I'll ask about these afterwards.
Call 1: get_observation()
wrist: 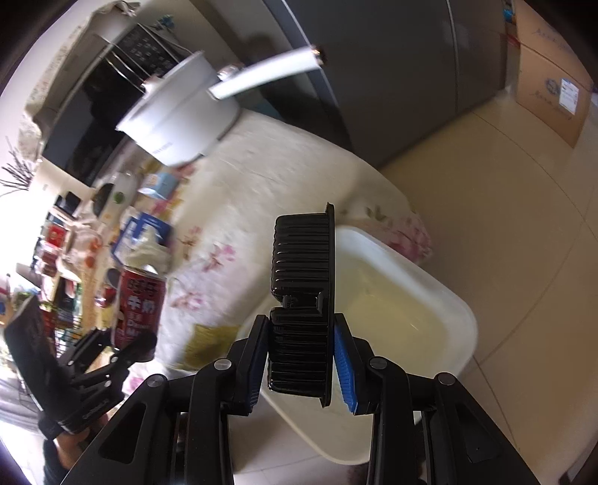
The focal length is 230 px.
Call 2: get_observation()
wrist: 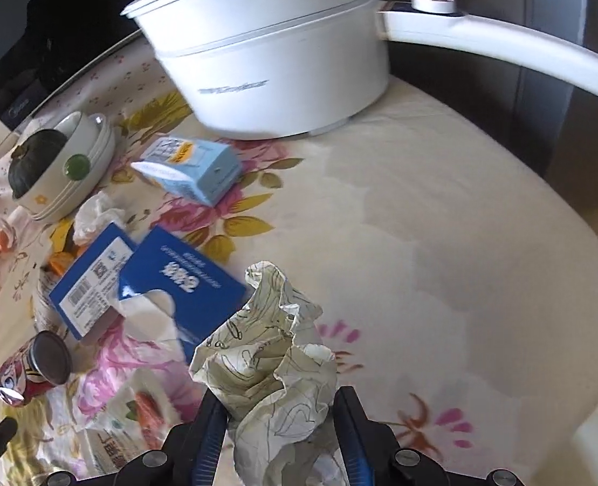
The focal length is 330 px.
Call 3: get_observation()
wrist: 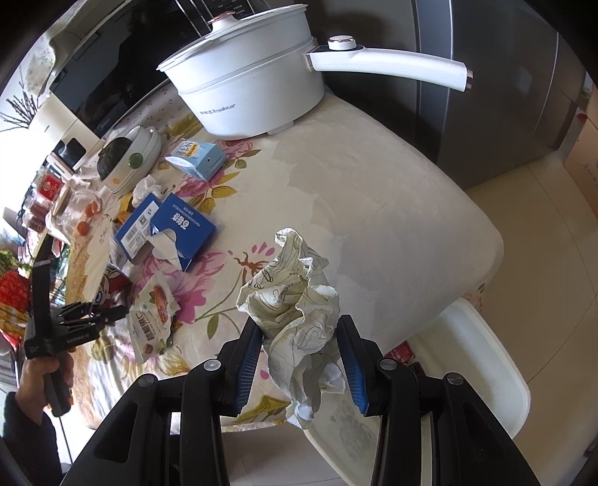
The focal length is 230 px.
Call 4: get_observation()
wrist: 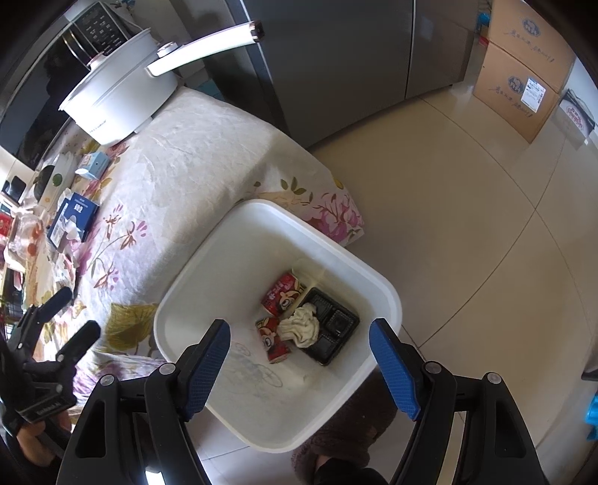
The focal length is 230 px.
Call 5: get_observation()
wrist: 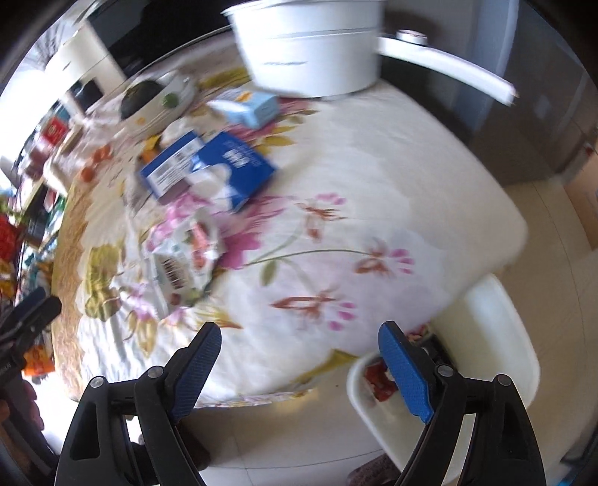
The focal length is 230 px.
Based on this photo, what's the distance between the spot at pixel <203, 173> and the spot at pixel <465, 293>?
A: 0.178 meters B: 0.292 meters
B
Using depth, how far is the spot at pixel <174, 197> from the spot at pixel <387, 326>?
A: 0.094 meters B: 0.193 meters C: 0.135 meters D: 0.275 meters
D
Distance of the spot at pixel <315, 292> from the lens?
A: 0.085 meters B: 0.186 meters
B
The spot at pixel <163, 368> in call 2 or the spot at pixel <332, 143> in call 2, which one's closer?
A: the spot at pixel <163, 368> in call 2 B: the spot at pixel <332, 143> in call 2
A
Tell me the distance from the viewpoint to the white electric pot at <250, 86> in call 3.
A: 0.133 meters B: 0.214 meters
B
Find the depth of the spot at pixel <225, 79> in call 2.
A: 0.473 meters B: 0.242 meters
B
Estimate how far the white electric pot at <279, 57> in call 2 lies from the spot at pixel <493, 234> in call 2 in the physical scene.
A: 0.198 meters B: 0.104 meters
A
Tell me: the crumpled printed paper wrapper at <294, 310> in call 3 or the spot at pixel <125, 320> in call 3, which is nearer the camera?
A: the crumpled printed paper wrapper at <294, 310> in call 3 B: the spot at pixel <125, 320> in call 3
A
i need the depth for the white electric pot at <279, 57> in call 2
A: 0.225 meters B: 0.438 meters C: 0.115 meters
A
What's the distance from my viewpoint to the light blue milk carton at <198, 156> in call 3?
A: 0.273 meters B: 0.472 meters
A
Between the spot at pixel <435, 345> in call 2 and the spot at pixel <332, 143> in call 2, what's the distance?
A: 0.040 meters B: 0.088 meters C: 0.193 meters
C
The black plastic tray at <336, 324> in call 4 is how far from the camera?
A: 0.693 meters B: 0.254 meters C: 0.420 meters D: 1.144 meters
C
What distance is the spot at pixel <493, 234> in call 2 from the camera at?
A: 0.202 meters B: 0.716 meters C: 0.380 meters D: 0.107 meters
A
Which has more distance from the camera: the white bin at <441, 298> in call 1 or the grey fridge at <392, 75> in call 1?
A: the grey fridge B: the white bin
A
